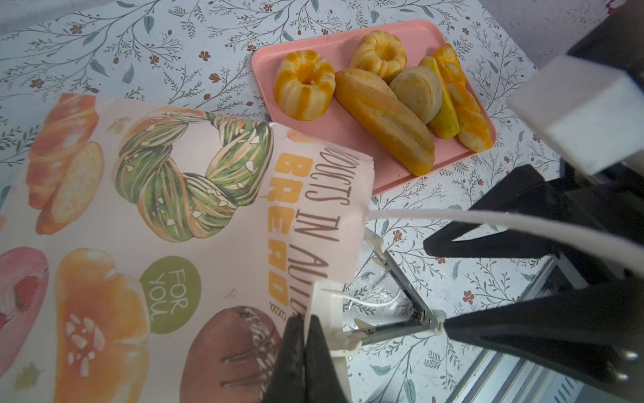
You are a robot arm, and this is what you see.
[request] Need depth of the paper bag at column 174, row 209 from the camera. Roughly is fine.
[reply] 0.14 m
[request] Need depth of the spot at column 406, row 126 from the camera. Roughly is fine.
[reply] 0.32 m
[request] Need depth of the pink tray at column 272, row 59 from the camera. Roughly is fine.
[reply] 0.37 m
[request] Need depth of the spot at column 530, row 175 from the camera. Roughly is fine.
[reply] 0.14 m
